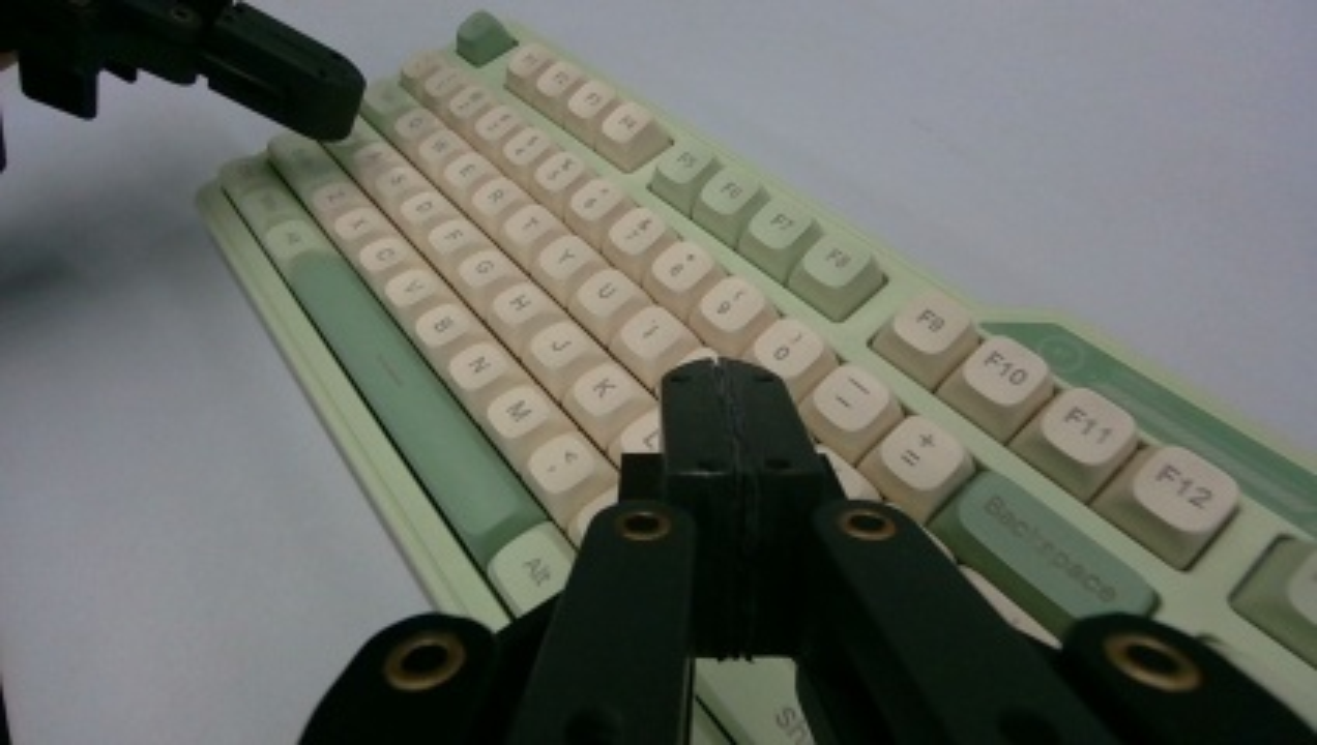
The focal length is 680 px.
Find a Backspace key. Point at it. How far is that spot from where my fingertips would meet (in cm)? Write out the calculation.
Where the fingertips would meet: pixel (710, 411), depth ≈ 11.2 cm
Backspace key: pixel (1060, 563), depth ≈ 12.3 cm
Forward = object depth − fingertip depth = 12.3 − 11.2 = 1.1 cm
Right of the fingertips ≈ 6.5 cm
Down from the fingertips ≈ 2.9 cm
Straight-line distance = √(forward² + right² + down²) = √(1.1² + 6.5² + 2.9²) = 7.2 cm
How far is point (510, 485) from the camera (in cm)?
15.3
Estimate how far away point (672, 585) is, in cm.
6.1
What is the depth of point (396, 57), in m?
0.331
